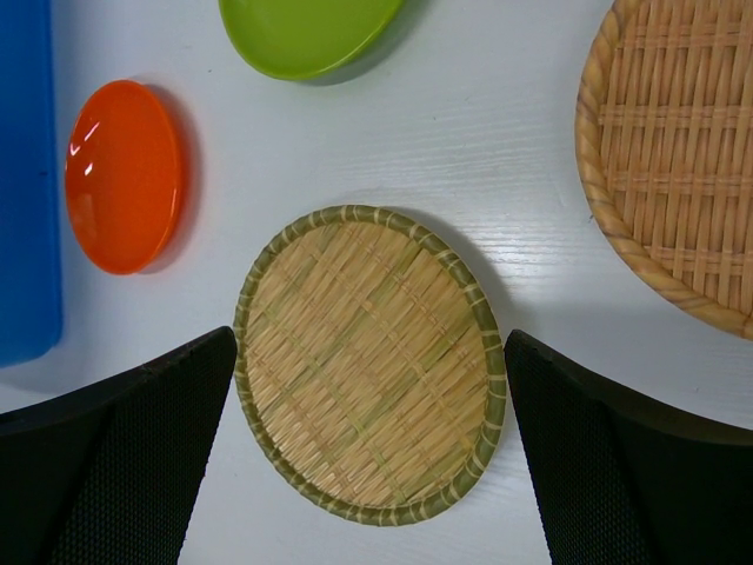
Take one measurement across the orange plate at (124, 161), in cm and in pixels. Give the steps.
True span ≈ 14.8 cm
Edges: (124, 80), (124, 273)
Span in the image = 273 - 80 = 193 px
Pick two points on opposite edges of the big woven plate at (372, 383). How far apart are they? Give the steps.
True span ≈ 17.4 cm
Edges: (366, 206), (374, 524)
Span in the image = sqrt((374 - 366)^2 + (524 - 206)^2) = 318 px
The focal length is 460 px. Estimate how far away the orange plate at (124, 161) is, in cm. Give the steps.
Depth = focal length * true span / span in the image = 460 * 14.8 / 193 = 35.3 cm
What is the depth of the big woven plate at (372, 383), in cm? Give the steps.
Depth = focal length * true span / span in the image = 460 * 17.4 / 318 = 25.2 cm
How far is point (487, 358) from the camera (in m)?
0.217
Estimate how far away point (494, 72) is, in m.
0.229
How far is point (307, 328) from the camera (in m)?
0.282
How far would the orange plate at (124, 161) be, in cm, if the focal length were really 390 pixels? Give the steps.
Depth = focal length * true span / span in the image = 390 * 14.8 / 193 = 29.9 cm
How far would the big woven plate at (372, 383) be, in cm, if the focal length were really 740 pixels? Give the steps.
Depth = focal length * true span / span in the image = 740 * 17.4 / 318 = 40.5 cm
